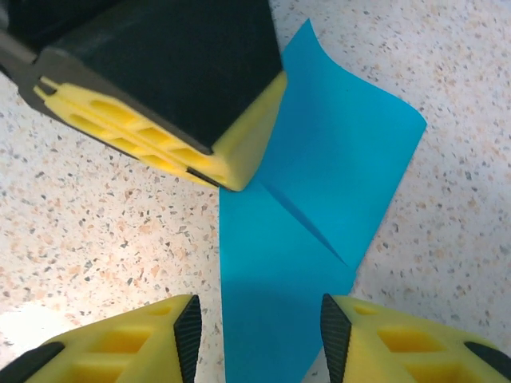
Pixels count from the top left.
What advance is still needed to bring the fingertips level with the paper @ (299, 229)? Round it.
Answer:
2 inches
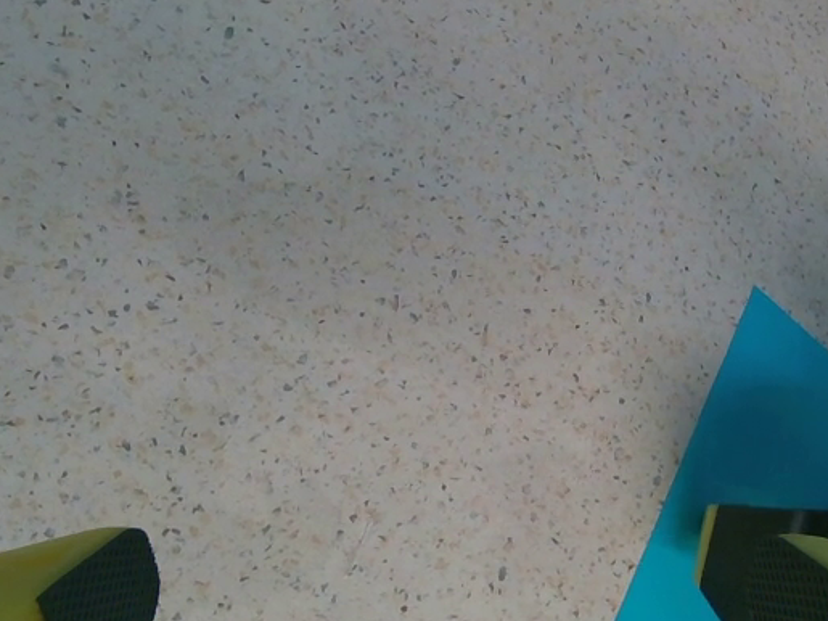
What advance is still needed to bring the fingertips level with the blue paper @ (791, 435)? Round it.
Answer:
8 inches
